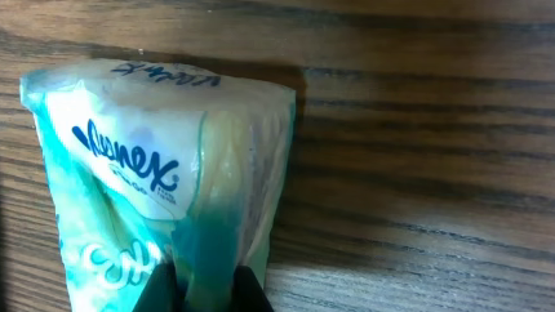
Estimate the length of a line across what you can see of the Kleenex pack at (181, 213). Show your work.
Real span ≈ 4.8 cm
Endpoints: (57, 213), (274, 213)
Span in pixels = 274 − 57 = 217 px
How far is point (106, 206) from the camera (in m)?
0.087
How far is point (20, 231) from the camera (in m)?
0.134
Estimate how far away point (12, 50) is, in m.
0.110
